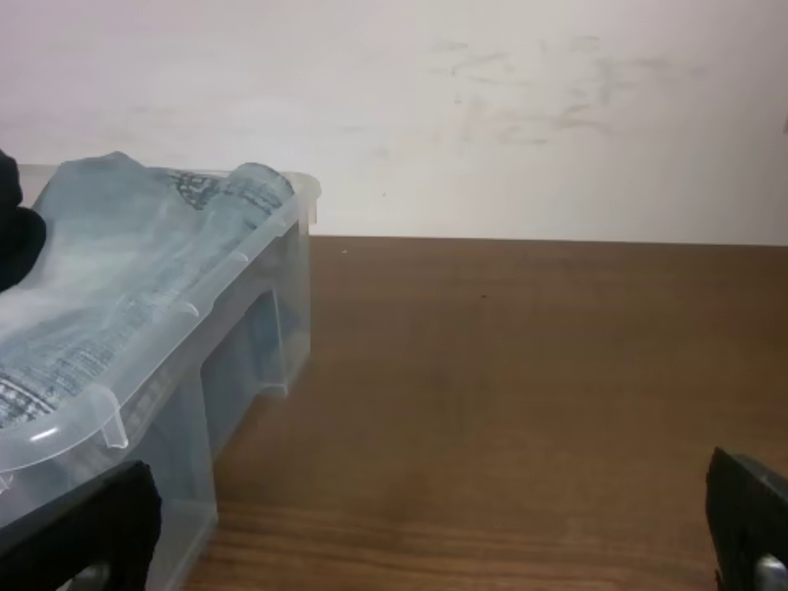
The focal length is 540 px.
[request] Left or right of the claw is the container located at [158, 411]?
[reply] left
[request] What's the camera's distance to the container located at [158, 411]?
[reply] about 213 mm
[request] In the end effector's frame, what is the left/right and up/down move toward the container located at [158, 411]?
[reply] left by 102 mm, down by 60 mm
